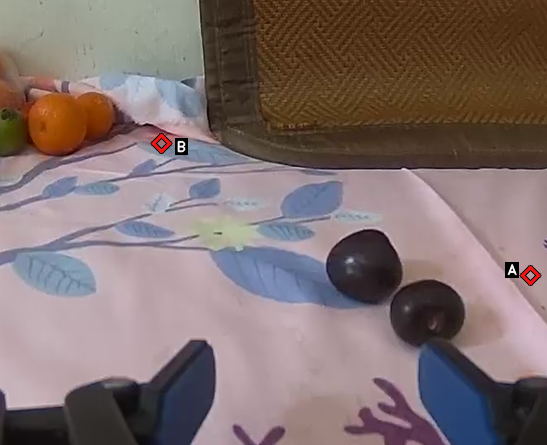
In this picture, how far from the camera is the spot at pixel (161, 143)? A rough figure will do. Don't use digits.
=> Thirty-nine centimetres.
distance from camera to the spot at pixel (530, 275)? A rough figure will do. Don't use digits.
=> Twenty-five centimetres.
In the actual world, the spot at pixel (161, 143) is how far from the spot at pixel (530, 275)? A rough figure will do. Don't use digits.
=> Twenty-four centimetres.
